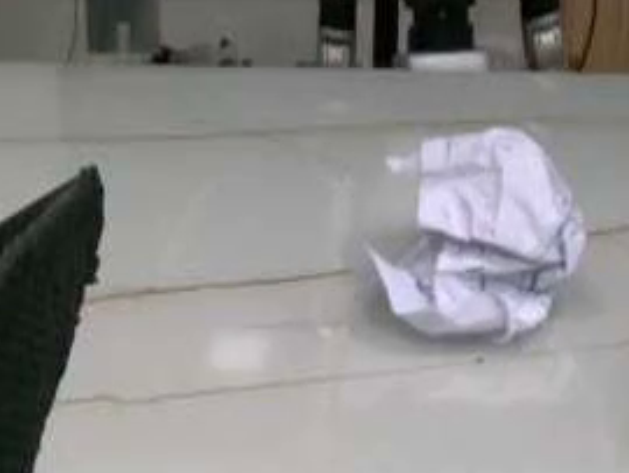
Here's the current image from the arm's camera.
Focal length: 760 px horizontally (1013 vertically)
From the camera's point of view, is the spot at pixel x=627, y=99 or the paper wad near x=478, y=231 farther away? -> It would be the spot at pixel x=627, y=99.
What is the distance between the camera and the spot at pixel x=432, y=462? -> 28.4 centimetres from the camera.
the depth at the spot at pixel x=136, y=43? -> Looks like 200.2 centimetres.
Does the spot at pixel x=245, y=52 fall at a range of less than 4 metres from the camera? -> Yes
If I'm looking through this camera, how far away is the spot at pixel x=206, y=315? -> It's 38.5 centimetres away.
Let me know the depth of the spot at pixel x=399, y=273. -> 37.5 centimetres or so.
